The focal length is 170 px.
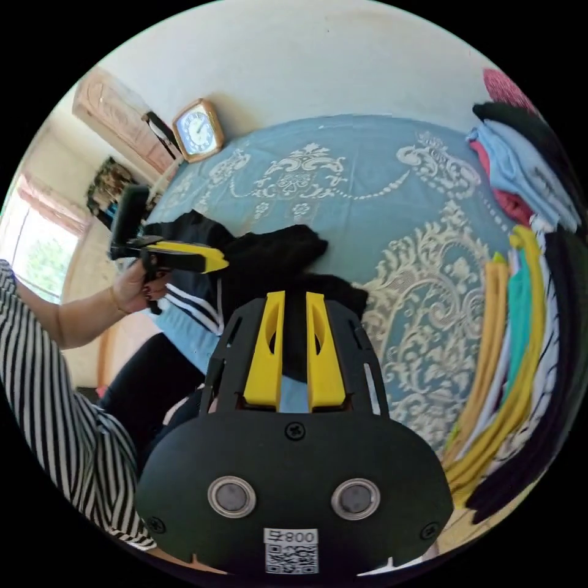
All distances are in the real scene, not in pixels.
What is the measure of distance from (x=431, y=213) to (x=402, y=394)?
278 millimetres

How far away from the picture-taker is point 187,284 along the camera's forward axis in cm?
32.9

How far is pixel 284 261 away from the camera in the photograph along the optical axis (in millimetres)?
250

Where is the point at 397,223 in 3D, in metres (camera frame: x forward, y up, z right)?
(0.227, 0.119, 0.166)

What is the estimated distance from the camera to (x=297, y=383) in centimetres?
21.4

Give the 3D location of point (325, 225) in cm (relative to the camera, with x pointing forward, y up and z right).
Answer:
(27.3, 12.3, 5.5)

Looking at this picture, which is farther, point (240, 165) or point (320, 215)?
point (240, 165)

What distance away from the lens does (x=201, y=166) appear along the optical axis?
2.034 feet

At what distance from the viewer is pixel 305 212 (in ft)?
0.976

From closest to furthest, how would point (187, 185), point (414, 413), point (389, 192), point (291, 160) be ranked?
point (414, 413), point (389, 192), point (291, 160), point (187, 185)

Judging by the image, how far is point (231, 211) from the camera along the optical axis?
1.272ft

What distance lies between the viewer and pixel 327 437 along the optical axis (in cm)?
4.2

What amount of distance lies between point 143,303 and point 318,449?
0.976 feet

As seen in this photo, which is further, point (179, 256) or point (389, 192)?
point (389, 192)

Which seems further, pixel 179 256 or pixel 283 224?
pixel 283 224

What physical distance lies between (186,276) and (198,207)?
298 mm

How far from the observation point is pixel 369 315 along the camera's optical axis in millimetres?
209

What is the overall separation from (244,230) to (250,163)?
304 mm

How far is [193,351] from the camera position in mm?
288

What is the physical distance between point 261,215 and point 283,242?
12.7 centimetres

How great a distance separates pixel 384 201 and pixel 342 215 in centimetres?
8.1

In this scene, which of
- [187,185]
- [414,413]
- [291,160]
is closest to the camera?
[414,413]

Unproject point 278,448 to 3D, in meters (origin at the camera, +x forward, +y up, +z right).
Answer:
(0.039, -0.044, -0.004)
